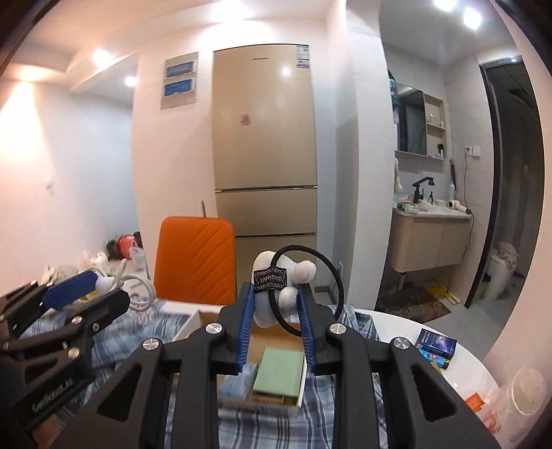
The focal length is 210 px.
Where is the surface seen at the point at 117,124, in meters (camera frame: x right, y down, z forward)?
(-2.410, -1.644, 2.222)

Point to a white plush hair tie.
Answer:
(282, 286)

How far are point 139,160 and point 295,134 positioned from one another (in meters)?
1.362

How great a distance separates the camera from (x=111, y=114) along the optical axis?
6.743 ft

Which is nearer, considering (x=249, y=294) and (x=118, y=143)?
(x=249, y=294)

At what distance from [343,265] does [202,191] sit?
1.182 meters

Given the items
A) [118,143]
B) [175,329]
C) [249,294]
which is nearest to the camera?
[249,294]

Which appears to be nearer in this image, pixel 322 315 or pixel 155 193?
pixel 322 315

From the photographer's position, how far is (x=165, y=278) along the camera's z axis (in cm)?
74.3

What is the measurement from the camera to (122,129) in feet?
7.717

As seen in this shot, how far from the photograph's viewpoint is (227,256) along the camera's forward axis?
2.160 feet

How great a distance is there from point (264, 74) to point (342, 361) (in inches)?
45.90

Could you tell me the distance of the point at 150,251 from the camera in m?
1.717

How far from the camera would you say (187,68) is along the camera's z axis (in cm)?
121.9

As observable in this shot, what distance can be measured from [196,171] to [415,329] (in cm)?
161.9

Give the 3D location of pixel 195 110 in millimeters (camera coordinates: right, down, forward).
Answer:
(-617, -942, 1352)

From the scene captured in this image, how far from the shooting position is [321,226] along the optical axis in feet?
5.392

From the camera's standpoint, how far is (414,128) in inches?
51.42

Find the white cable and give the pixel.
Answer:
(137, 286)
